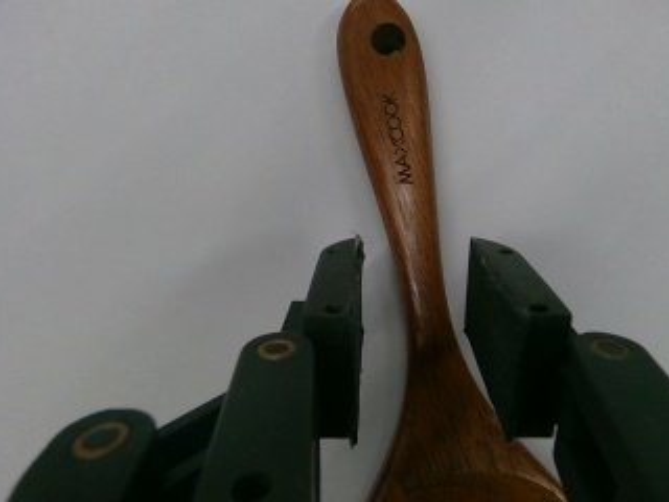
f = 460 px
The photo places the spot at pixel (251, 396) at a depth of 0.062 metres.
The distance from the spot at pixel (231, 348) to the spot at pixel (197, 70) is 0.085 metres.
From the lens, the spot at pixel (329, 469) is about 0.122 metres away.
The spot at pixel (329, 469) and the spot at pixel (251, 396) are 0.073 metres apart.
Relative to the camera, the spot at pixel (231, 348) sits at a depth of 0.130 metres.
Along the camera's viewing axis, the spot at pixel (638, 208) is 0.122 metres out.
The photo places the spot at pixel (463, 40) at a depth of 0.134 metres.
